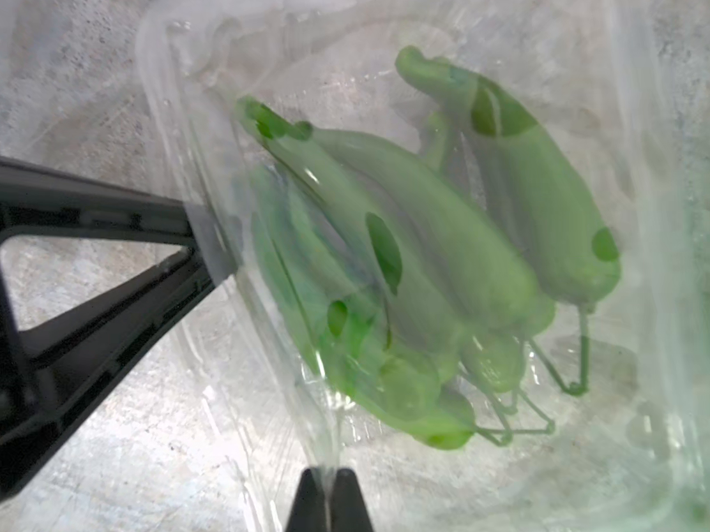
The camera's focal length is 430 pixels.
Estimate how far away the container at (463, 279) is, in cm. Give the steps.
Real size ~ 21.6 cm
Edge pixels: (185, 330), (686, 239)
Size in the image = sqrt((686 - 185)**2 + (330 - 239)**2) = 509 px
Distance from the camera = focal length * real size / size in the image = 430 * 21.6 / 509 = 18.2 cm
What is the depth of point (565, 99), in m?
0.180
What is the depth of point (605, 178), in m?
0.182
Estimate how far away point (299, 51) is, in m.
0.175
